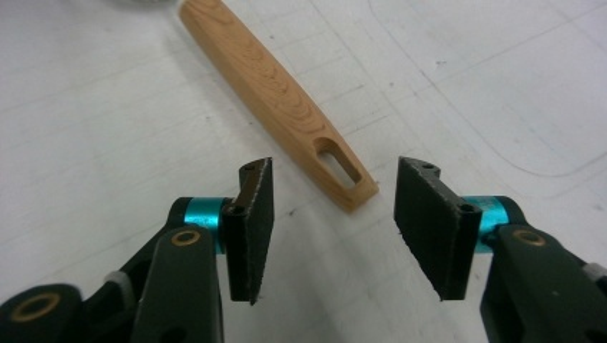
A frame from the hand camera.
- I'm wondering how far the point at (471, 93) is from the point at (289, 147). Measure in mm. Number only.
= 96
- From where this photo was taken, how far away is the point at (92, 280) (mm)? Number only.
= 110
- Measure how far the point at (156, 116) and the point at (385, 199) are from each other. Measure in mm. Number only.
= 105
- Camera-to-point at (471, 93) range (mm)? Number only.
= 151
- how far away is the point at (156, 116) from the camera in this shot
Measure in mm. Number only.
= 137
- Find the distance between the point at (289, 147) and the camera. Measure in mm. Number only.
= 123
